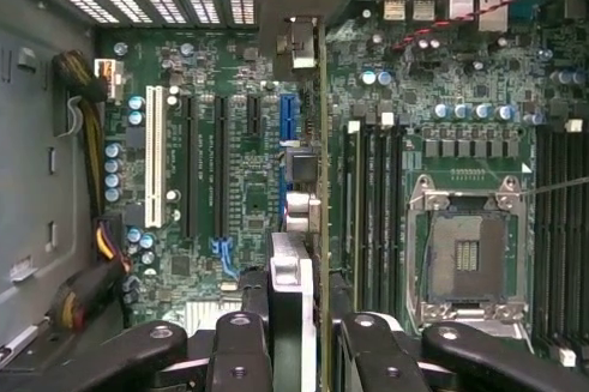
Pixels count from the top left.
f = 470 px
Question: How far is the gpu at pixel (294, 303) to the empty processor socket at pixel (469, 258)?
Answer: They're about 216 millimetres apart.

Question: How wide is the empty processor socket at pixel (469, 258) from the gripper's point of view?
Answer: The empty processor socket at pixel (469, 258): about 48 millimetres.

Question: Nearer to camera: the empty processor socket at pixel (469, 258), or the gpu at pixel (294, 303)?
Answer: The nearer one is the gpu.

